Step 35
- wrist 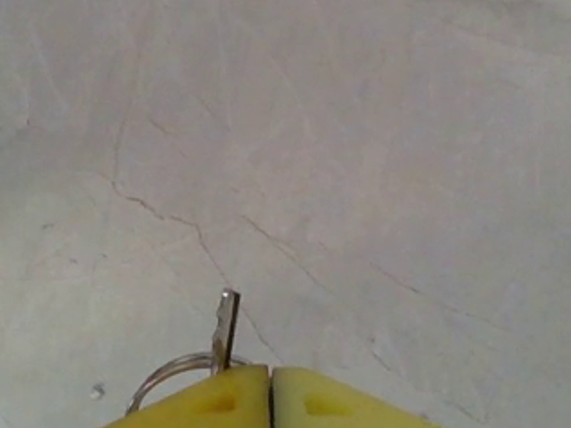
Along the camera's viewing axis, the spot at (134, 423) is 78mm out.
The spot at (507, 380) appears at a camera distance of 206mm.
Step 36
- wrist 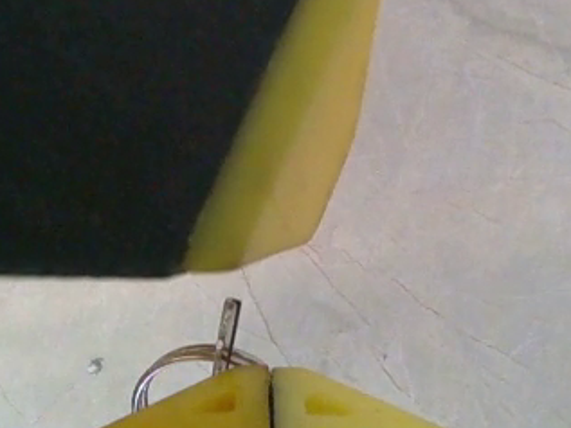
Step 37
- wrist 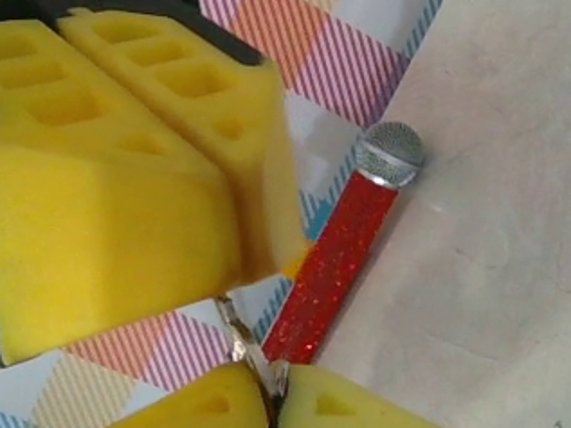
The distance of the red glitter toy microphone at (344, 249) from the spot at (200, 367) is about 300mm.
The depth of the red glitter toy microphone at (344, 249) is 557mm.
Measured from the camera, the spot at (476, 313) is 415mm away.
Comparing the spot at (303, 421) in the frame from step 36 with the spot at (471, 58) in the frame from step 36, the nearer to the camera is the spot at (303, 421) in the frame from step 36.
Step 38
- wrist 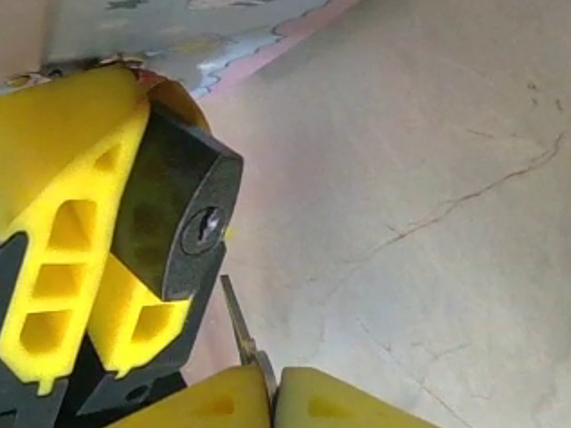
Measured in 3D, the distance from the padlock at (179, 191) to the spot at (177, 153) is 8mm.
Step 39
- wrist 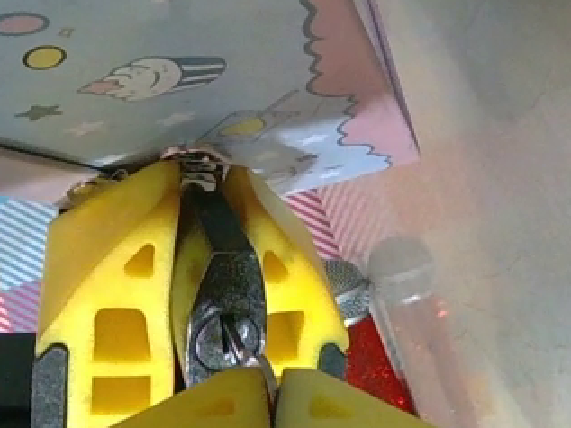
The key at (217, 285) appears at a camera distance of 113mm.
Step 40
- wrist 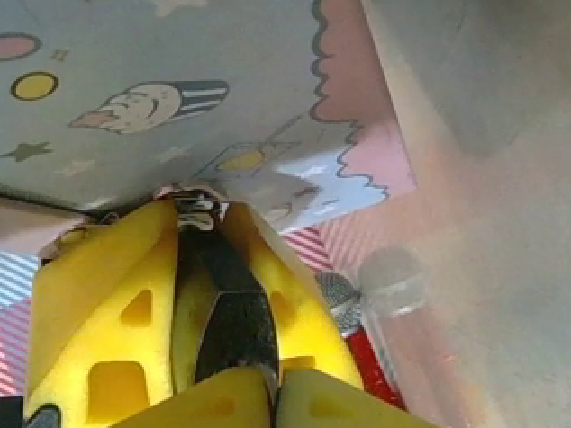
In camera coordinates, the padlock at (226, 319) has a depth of 105mm.
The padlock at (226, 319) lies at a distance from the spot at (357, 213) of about 303mm.
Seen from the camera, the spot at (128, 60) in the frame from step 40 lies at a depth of 80mm.
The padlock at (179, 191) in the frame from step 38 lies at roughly 131mm from the camera.
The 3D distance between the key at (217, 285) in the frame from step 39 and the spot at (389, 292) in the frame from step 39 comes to 360mm.
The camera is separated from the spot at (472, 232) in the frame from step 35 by 220mm.
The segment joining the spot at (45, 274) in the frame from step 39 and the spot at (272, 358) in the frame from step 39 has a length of 47mm.
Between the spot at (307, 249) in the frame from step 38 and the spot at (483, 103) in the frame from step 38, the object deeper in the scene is the spot at (307, 249) in the frame from step 38.
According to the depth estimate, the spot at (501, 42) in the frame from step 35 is 238mm from the camera.
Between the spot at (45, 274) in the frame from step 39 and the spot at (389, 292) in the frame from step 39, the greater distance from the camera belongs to the spot at (389, 292) in the frame from step 39.
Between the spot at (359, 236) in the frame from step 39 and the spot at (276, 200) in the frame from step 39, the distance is 370mm.
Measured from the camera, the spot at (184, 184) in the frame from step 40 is 123mm away.
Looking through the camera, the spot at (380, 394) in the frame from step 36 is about 206mm away.
